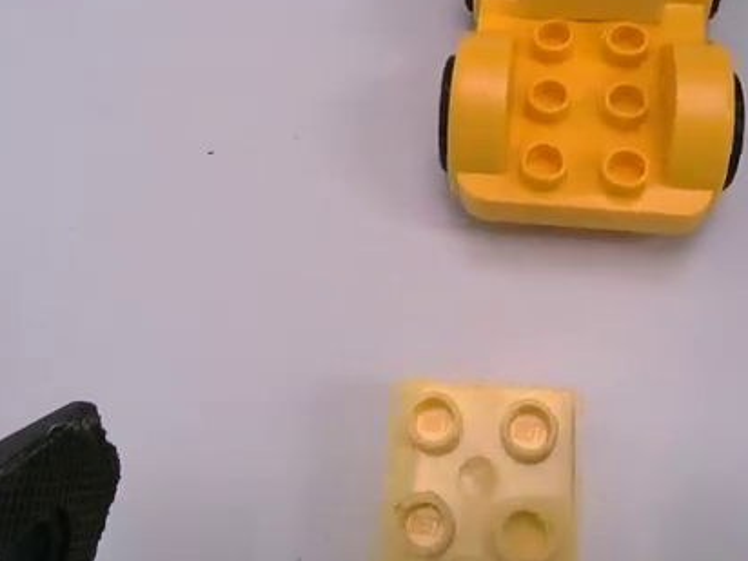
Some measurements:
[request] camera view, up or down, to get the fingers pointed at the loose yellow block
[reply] down
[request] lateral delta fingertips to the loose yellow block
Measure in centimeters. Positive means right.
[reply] 0.4
